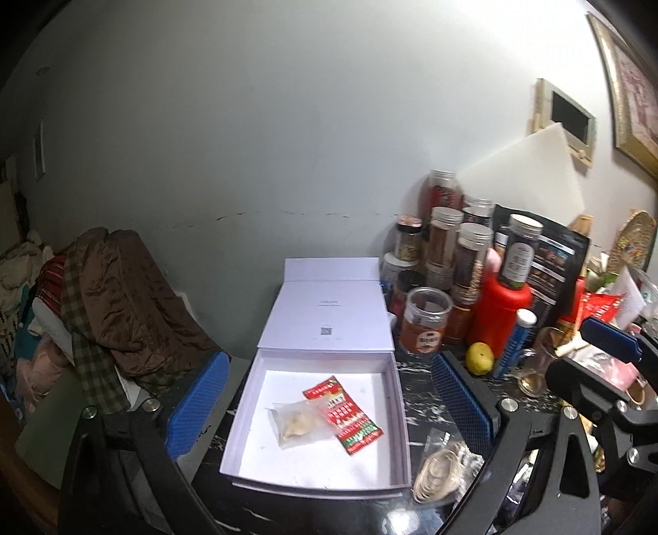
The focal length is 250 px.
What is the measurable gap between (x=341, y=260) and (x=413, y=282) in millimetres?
187

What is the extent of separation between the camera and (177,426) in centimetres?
6.0

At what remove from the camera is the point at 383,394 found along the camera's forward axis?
0.37 meters

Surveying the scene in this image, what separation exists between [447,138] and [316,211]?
352 millimetres

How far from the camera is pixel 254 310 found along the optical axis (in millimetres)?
781

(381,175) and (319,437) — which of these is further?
(381,175)

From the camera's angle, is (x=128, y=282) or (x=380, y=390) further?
(x=128, y=282)

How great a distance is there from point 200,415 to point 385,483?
0.983 ft

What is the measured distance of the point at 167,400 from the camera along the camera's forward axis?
6.7 centimetres

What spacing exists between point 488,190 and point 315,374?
1.730 ft

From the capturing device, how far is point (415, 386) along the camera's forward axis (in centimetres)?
38.8

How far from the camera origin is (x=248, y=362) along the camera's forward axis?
0.81 meters

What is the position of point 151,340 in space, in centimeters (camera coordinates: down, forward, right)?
(19.1, 62.2, -54.2)

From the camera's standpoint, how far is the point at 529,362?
321mm

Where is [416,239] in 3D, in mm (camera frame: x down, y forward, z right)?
(-85, 525, 192)

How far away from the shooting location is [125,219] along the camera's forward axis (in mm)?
696

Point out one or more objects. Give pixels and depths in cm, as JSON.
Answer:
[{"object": "red bottle", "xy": [500, 309], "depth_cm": 36.1}, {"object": "open white box", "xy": [395, 416], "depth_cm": 31.6}, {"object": "lemon", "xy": [480, 357], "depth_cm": 36.9}, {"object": "red snack sachet", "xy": [344, 414], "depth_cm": 33.7}]
